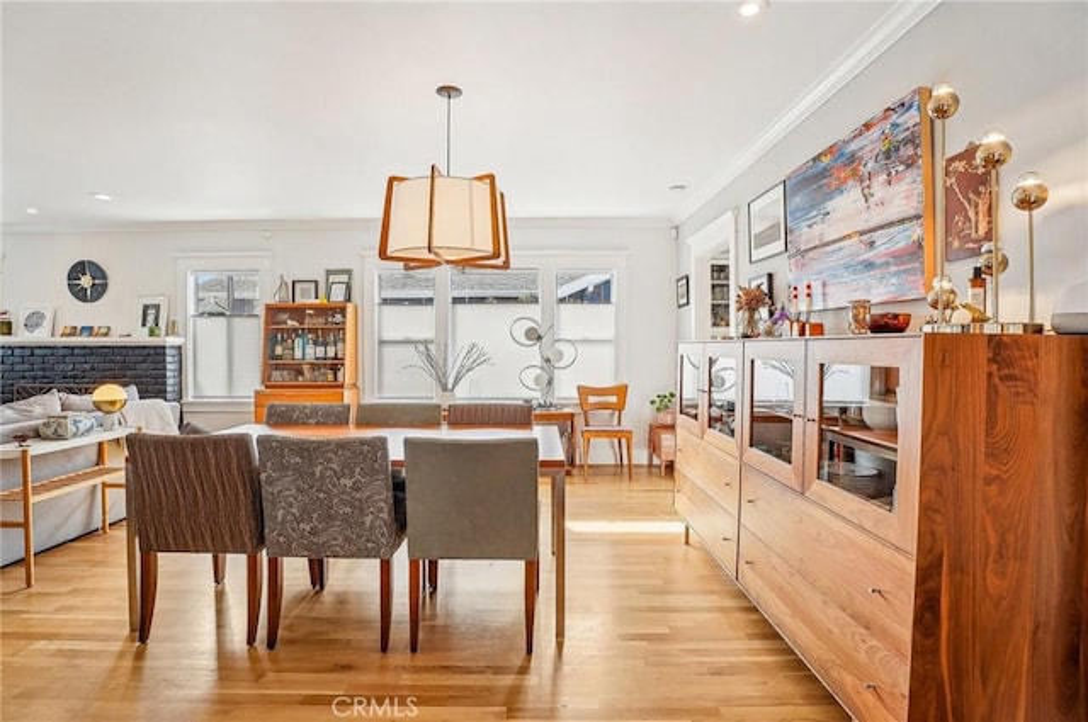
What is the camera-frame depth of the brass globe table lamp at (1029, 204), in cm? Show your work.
Opposite edges: (1043, 181), (1028, 321)
Physical size across the line of sight ≈ 35.5 cm
Apparent size = √((1043 - 1028)² + (321 - 181)²) = 141 px
Focal length ≈ 590 px
Depth = focal length × physical size / apparent size = 590 × 35.5 / 141 = 148.5 cm
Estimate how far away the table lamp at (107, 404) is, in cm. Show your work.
Opposite edges: (108, 382), (108, 431)
Physical size across the line of sight ≈ 27.7 cm
Apparent size = 431 - 382 = 49 px
Depth = focal length × physical size / apparent size = 590 × 27.7 / 49 = 333.5 cm
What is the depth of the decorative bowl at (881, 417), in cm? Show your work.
Opposite edges: (862, 416), (896, 416)
Physical size across the line of sight ≈ 9.8 cm
Apparent size = 896 - 862 = 34 px
Depth = focal length × physical size / apparent size = 590 × 9.8 / 34 = 170.1 cm
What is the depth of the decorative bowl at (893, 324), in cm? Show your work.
Opposite edges: (869, 322), (910, 322)
Physical size across the line of sight ≈ 13.4 cm
Apparent size = 910 - 869 = 41 px
Depth = focal length × physical size / apparent size = 590 × 13.4 / 41 = 192.8 cm
